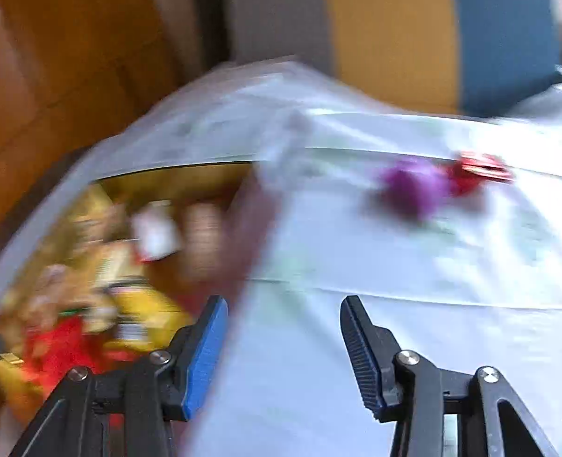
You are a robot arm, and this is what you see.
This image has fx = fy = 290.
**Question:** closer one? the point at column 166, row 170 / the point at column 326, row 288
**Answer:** the point at column 326, row 288

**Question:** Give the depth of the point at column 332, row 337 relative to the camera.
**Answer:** 17.4 cm

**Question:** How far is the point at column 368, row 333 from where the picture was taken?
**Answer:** 8.7 cm

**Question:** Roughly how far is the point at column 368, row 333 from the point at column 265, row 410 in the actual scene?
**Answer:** 10.4 cm

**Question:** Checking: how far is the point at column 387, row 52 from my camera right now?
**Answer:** 68.8 cm

